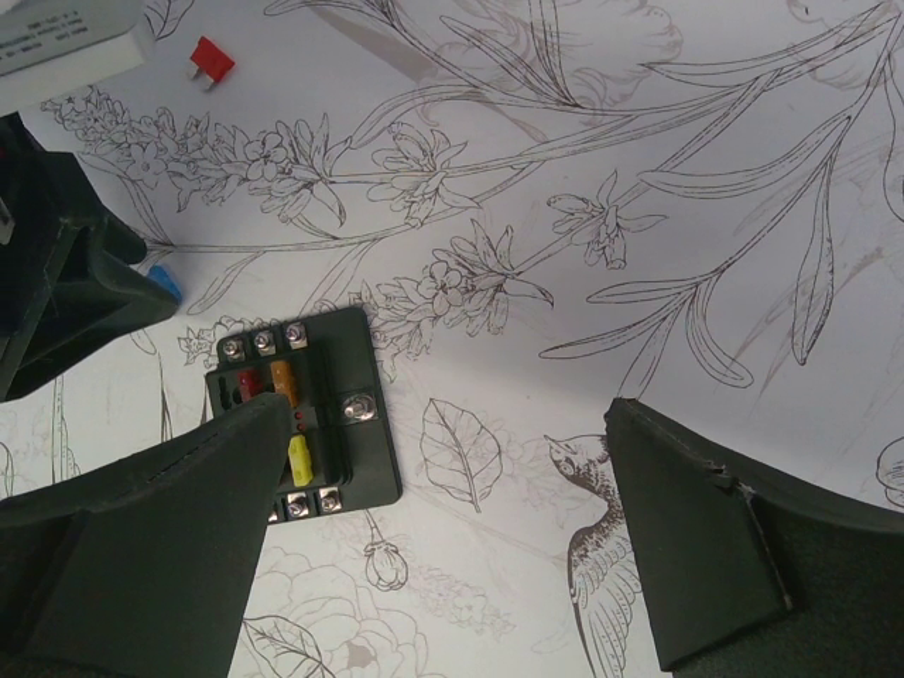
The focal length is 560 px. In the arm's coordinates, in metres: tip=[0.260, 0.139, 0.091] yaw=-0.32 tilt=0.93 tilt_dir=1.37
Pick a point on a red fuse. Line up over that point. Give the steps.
Red fuse: pixel (212, 62)
Spot straight below the gripper: (478, 393)
Gap right in the picture: about -0.120 m
Gap up in the picture: about 0.151 m
Picture right, in the arm's axes = (cos(yaw), sin(yaw)) = (cos(-0.32), sin(-0.32)) = (0.949, -0.315)
Picture up, in the arm's axes = (-sin(yaw), cos(yaw)) = (0.315, 0.949)
Move = gap right * picture right + gap up * picture up = -0.120 * (0.949, -0.315) + 0.151 * (0.315, 0.949) = (-0.066, 0.181) m
Target = tip + move = (0.260, 0.139) + (-0.066, 0.181) = (0.194, 0.320) m
Distance to move = sqrt((-0.066)^2 + 0.181^2) = 0.193 m
Lined up before moving (within 0.02 m)? 0.193 >= 0.02, so no
